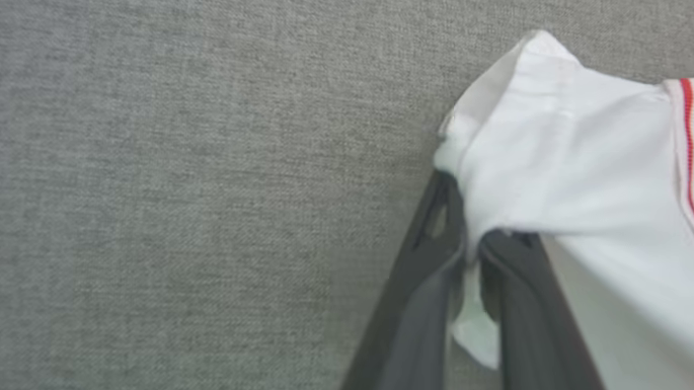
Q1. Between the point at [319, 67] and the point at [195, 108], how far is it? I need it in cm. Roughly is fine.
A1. 4 centimeters

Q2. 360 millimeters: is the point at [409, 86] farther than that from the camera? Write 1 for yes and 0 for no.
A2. 0

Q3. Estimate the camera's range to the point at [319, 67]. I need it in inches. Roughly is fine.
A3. 6 inches

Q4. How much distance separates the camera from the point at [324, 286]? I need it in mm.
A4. 149 millimeters

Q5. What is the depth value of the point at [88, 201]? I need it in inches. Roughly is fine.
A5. 6 inches

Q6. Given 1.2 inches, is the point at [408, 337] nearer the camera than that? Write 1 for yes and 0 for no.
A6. 0

